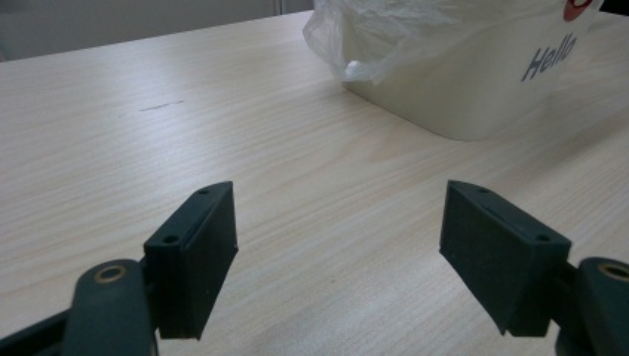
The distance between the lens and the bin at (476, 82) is 20 centimeters.
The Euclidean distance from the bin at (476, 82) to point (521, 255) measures 16 centimeters.
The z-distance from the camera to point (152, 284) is 7 centimeters.
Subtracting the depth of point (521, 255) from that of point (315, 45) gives 21 centimeters.
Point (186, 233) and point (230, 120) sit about 19 centimeters from each other.
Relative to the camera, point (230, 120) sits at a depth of 24 centimeters.
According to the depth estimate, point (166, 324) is 7 centimeters from the camera.
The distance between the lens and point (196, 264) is 7 centimeters.
